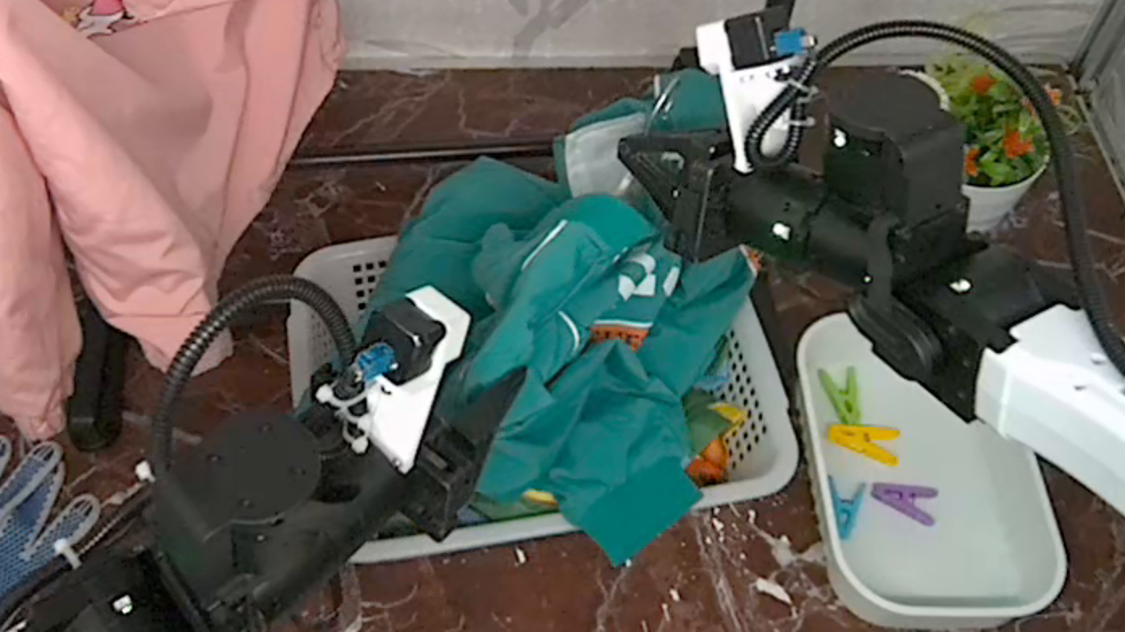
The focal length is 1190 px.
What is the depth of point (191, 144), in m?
0.898
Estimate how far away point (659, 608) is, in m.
0.879
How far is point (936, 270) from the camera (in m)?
0.635
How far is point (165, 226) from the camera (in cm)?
75.6
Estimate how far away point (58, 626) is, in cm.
54.0
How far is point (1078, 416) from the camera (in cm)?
53.2
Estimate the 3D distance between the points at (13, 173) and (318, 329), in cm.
25.2
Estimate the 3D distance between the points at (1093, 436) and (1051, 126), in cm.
18.1
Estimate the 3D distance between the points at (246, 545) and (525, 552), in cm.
42.5
